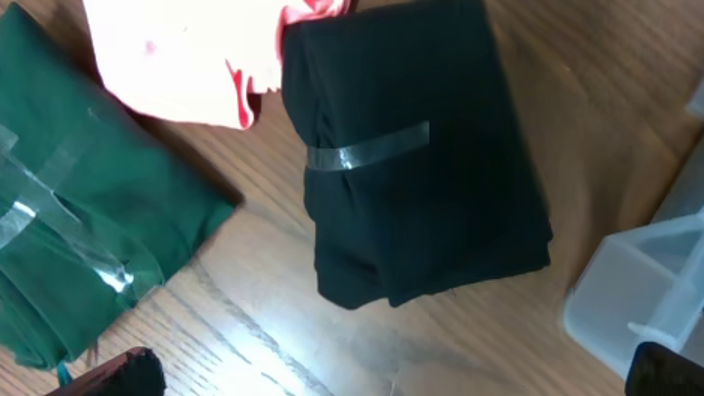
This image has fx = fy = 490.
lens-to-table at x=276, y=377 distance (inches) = 12.2
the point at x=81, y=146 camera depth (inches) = 11.3
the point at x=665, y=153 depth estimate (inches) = 12.2
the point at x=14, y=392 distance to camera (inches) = 12.4
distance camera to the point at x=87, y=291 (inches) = 11.0
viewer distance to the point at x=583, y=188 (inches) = 12.2
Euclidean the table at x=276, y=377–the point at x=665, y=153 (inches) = 11.5
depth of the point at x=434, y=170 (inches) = 10.7
